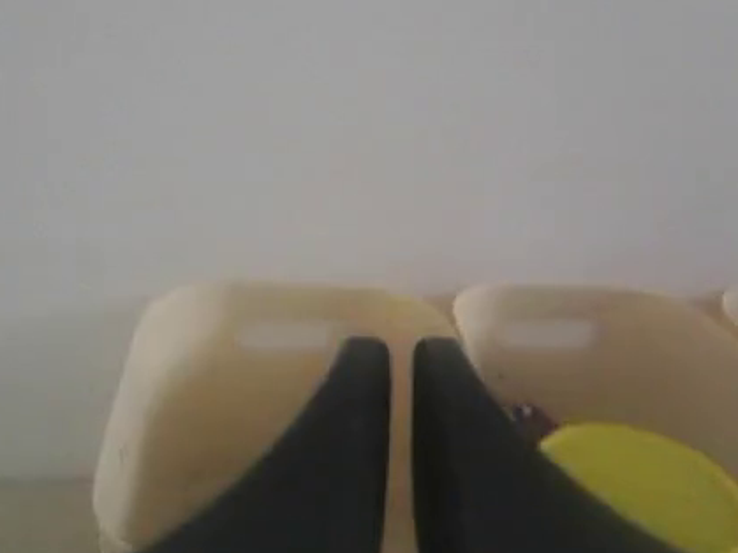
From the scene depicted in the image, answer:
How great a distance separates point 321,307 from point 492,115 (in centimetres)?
16.6

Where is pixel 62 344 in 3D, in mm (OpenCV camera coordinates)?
(-194, 42, 570)

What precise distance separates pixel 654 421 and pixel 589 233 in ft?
0.468

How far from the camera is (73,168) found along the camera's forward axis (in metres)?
0.520

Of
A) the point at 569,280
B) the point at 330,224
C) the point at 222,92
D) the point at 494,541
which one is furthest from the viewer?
the point at 569,280

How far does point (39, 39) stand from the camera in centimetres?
48.6

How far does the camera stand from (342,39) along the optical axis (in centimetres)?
51.1

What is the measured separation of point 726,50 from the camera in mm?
555

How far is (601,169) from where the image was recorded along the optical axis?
57.9 centimetres

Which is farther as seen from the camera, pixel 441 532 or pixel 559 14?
pixel 559 14

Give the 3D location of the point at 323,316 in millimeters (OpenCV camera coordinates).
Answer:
(-29, 25, 563)

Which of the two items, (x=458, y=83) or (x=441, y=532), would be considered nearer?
(x=441, y=532)

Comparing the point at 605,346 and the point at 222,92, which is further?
the point at 605,346

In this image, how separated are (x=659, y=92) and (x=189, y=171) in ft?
1.014

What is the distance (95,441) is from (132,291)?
4.51 inches

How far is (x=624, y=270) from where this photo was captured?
618mm

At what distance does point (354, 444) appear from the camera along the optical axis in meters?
0.087

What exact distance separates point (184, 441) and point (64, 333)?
104 millimetres

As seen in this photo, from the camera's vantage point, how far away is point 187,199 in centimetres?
54.0

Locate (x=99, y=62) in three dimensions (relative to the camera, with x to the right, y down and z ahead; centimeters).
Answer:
(-15.4, -12.2, 49.6)

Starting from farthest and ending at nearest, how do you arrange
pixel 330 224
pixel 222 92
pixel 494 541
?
pixel 330 224, pixel 222 92, pixel 494 541

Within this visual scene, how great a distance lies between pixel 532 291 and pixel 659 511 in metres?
0.311

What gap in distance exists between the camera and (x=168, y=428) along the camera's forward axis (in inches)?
22.54
